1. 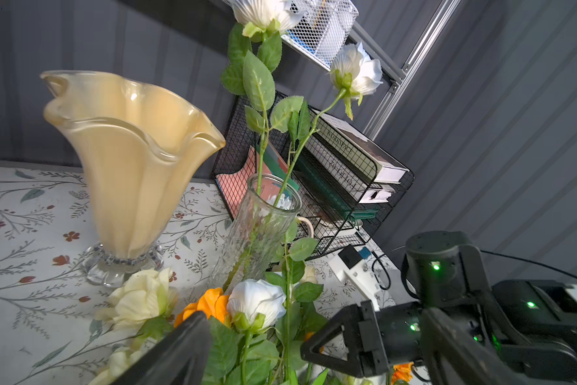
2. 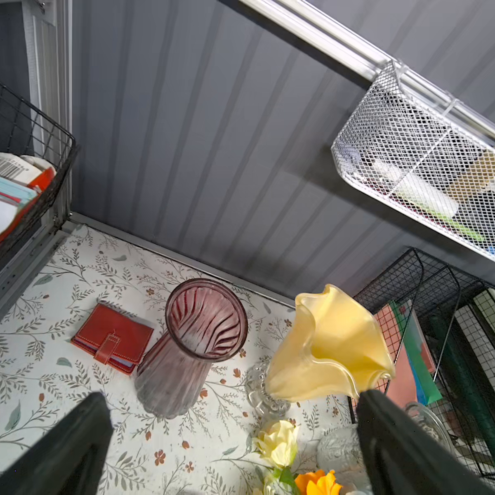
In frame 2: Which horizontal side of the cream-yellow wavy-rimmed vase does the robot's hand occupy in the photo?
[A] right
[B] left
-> [B] left
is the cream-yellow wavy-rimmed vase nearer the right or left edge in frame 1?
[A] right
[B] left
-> [B] left
